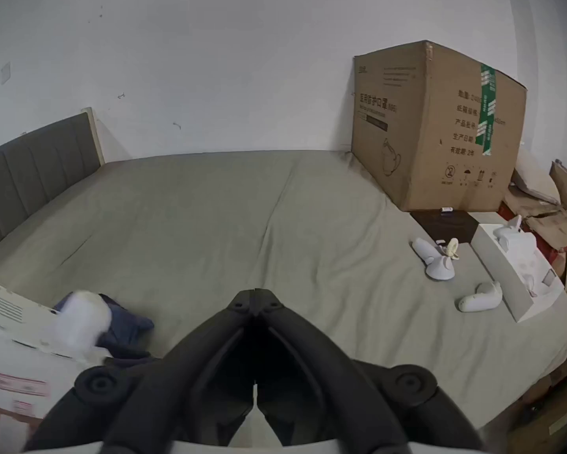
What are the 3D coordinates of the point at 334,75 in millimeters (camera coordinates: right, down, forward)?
(270, -712, 897)

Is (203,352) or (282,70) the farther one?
(282,70)

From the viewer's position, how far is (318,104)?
982mm

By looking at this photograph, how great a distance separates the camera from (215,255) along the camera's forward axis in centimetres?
46.7

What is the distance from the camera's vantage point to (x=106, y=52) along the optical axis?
69.1 cm

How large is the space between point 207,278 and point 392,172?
64.8cm

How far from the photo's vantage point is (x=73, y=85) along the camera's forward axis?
75.2 centimetres

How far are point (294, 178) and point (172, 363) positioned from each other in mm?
780

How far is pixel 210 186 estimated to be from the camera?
742mm

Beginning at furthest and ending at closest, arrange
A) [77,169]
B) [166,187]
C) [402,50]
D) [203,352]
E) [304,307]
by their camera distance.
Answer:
[77,169]
[166,187]
[402,50]
[304,307]
[203,352]

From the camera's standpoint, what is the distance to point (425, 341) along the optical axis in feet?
1.006

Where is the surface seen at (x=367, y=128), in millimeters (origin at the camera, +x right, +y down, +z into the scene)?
(372, -408, 865)

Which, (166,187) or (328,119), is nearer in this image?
(166,187)

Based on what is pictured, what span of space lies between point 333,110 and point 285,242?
819 mm

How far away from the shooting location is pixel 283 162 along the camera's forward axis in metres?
0.945

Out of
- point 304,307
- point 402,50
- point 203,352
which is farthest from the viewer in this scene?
point 402,50

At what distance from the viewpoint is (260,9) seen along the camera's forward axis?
2.255 ft

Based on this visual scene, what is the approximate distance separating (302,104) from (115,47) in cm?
108.9

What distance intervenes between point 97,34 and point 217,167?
44.26 inches

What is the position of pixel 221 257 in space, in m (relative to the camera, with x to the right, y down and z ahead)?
(-0.130, 0.067, 0.463)

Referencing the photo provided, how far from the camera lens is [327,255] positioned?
47.7 centimetres

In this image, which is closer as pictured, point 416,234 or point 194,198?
point 416,234

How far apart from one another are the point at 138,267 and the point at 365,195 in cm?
68.2
